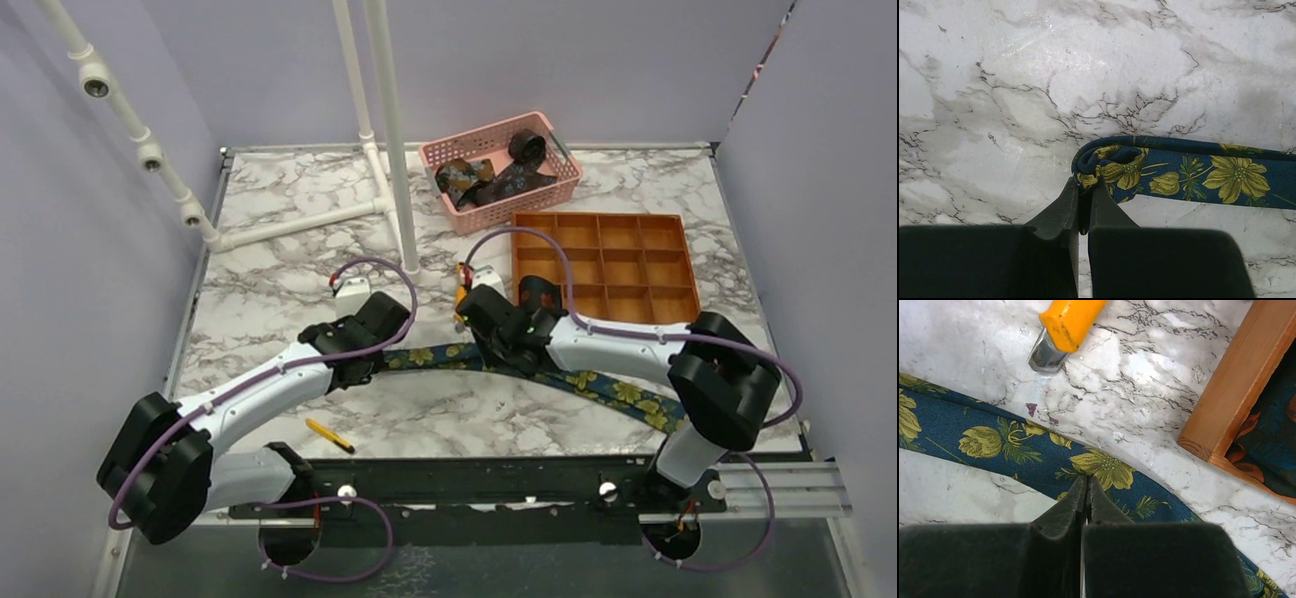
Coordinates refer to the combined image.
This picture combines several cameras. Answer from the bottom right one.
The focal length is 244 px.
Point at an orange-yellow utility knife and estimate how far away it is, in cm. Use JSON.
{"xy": [1067, 325], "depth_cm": 13.5}
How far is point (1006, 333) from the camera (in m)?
0.15
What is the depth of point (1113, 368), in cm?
16.0
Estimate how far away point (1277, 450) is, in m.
0.10
